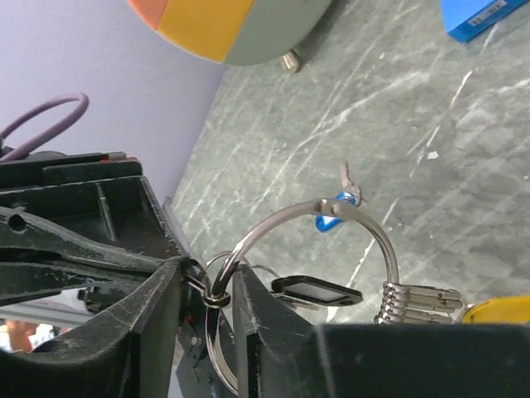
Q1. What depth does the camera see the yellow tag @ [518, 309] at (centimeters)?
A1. The depth is 19.8 cm.

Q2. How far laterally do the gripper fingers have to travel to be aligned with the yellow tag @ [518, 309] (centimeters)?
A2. 15.4 cm right, roughly.

